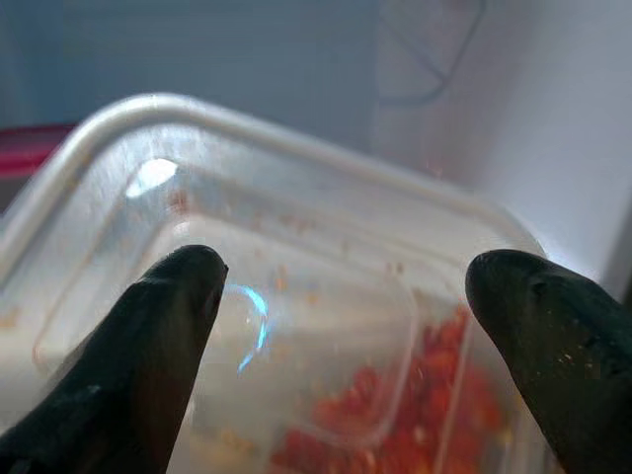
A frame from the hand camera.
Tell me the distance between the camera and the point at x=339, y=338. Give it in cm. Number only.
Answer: 17.8
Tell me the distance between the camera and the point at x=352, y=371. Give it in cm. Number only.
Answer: 18.1
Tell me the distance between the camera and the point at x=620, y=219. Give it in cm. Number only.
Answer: 17.9
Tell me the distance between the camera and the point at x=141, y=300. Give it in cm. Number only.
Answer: 6.9
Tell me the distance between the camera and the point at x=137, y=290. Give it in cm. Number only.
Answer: 7.2
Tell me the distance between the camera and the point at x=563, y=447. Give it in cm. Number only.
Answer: 7.3
